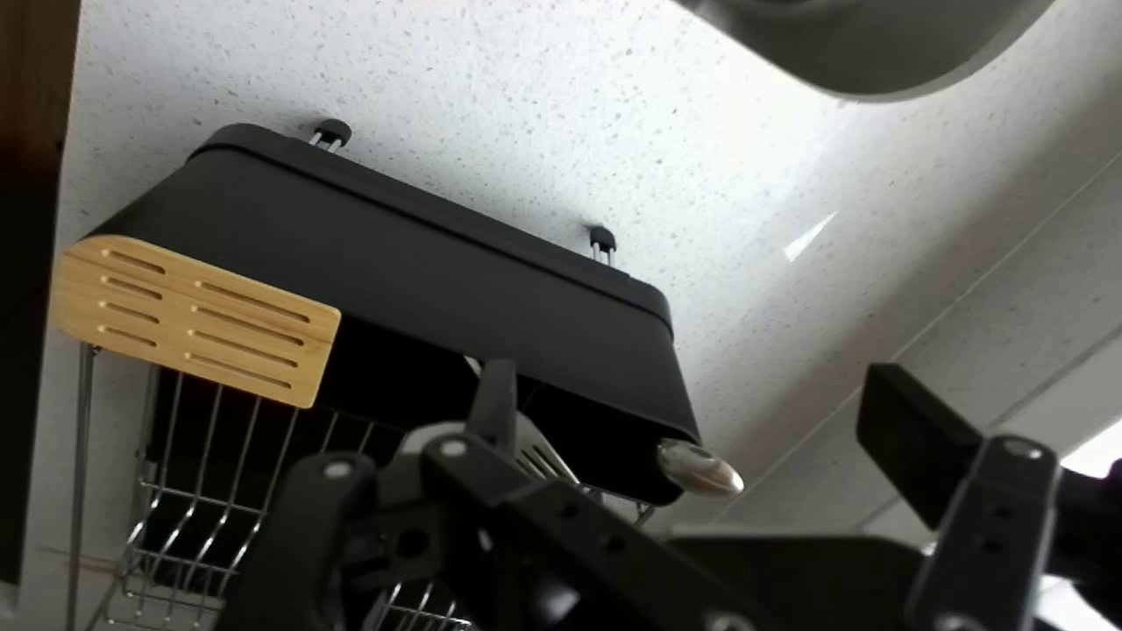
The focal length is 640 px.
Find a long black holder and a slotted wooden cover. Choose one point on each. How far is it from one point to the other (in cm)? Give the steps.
Long black holder: at (394, 245), depth ≈ 33.2 cm
Slotted wooden cover: at (194, 319), depth ≈ 27.3 cm
Gap across the image ≈ 7.9 cm
Depth gap = 33.2 − 27.3 = 5.9 cm
Straight-line distance = √(gap across the image² + depth gap²) = √(7.9² + 5.9²) = 9.9 cm
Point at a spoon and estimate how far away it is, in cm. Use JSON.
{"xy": [697, 466], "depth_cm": 32.7}
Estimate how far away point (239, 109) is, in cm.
41.0
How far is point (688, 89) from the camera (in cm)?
41.0
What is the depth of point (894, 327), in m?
0.53
